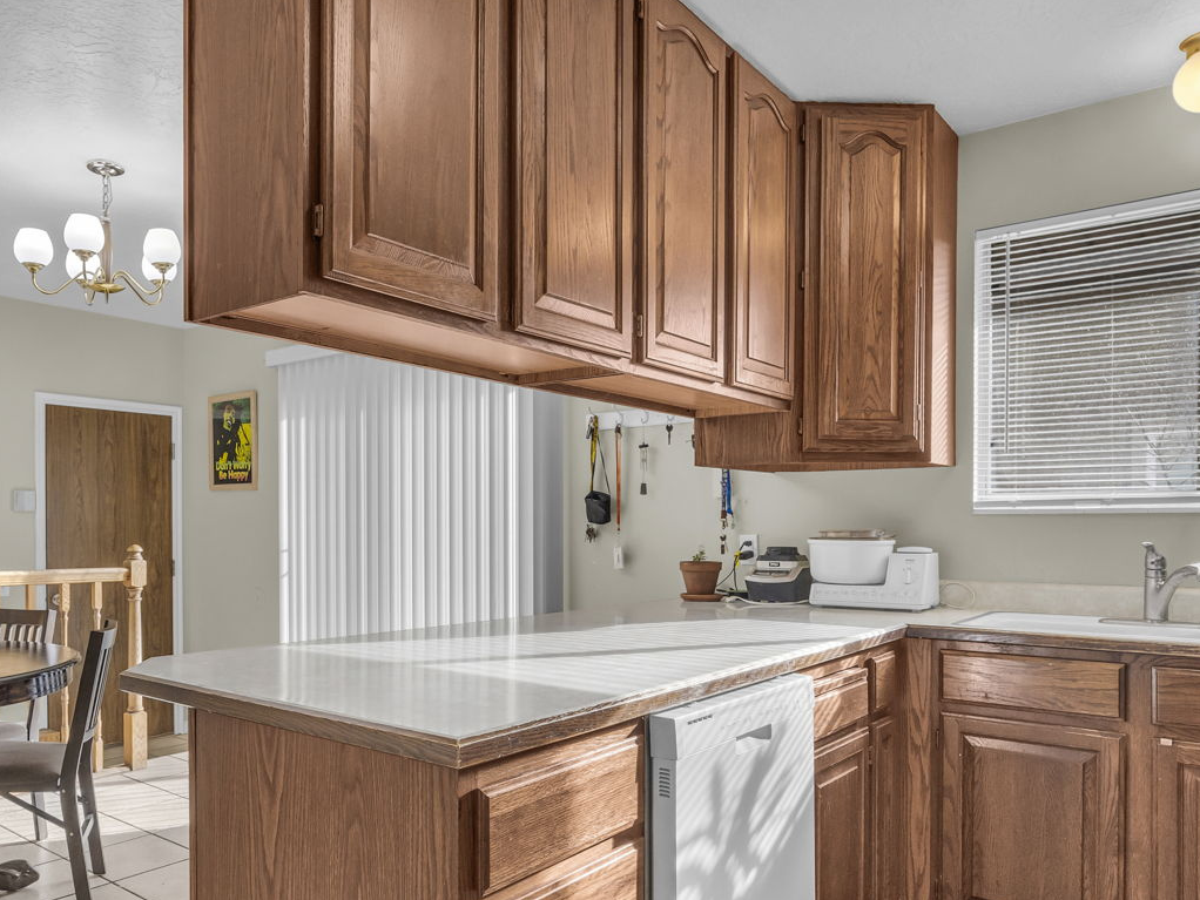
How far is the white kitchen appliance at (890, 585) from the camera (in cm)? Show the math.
Opposite edges: (811, 571), (938, 577)
Real size ≈ 38.6 cm
Size in the image = √((938 - 811)² + (577 - 571)²) = 127 px
Focal length ≈ 970 px
Depth = focal length · real size / size in the image = 970 · 38.6 / 127 = 294.8 cm
